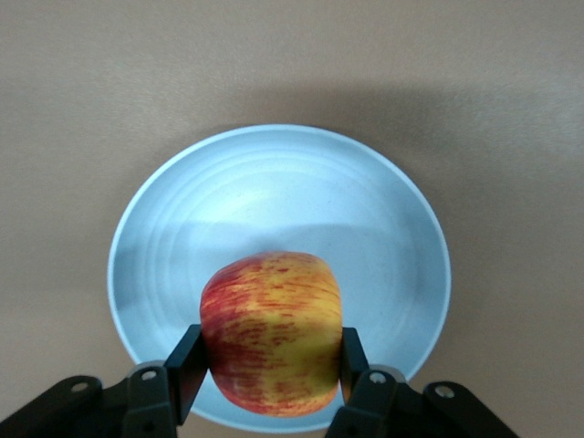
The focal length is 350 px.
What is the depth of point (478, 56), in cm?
19.2
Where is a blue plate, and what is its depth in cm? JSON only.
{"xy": [266, 187], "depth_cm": 20.2}
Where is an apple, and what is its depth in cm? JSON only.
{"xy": [272, 324], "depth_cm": 12.4}
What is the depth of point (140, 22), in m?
0.18
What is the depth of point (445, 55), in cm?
19.2
